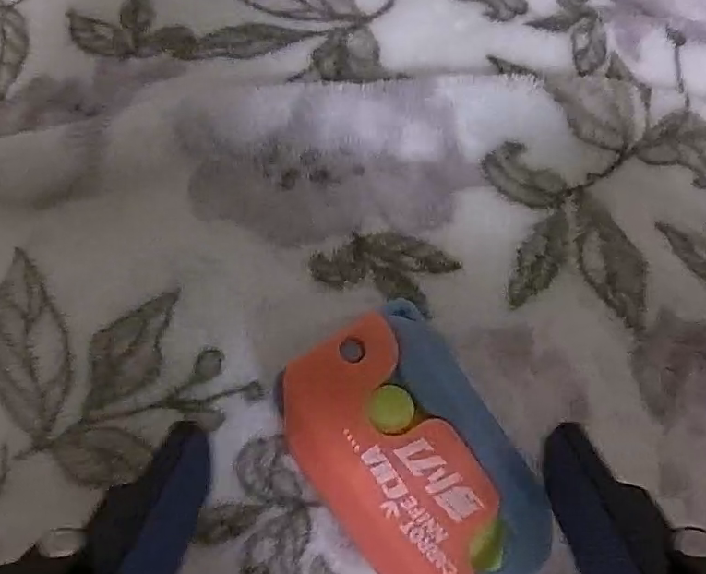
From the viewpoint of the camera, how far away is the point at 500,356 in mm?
140

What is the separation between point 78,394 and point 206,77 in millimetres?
97

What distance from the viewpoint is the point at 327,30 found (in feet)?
0.539

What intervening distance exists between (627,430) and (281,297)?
98mm

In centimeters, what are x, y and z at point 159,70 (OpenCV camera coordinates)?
(-5.9, -6.5, 15.6)

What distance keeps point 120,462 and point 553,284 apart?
121 millimetres

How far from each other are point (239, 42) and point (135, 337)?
9.3 centimetres

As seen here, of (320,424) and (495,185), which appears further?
(495,185)

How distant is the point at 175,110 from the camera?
13.9cm

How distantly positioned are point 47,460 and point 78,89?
0.109 m

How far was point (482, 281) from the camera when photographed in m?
0.145

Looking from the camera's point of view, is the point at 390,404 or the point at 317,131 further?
the point at 317,131

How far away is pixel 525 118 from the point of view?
0.152 metres

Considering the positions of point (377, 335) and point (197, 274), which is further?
point (197, 274)

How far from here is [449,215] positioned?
0.150 metres

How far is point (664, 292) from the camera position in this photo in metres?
0.148

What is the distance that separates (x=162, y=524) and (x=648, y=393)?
126 mm

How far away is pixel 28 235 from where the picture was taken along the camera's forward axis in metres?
0.138

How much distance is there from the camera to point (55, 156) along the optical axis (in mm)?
136

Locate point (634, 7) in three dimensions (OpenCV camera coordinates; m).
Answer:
(0.108, -0.108, 0.180)

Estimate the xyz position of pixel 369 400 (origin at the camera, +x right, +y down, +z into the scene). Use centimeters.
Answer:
(0.3, 2.3, 11.5)
